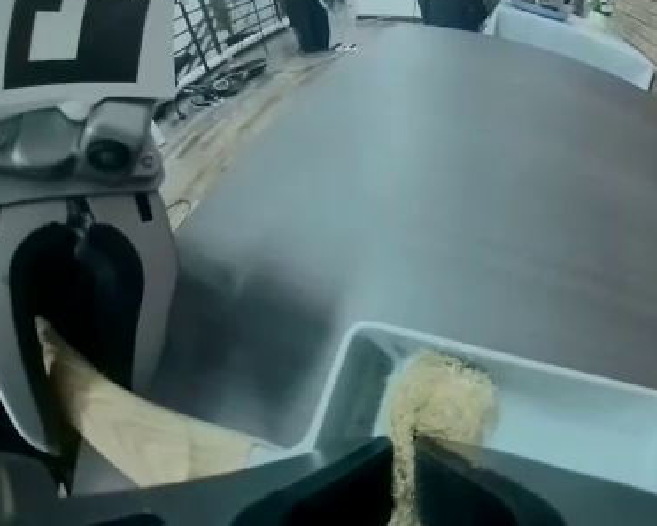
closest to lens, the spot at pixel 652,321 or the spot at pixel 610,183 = spot at pixel 652,321
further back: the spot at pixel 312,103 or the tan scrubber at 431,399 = spot at pixel 312,103
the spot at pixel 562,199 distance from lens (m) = 0.155
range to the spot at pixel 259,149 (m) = 0.261
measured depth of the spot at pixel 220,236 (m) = 0.207
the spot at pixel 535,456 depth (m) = 0.079
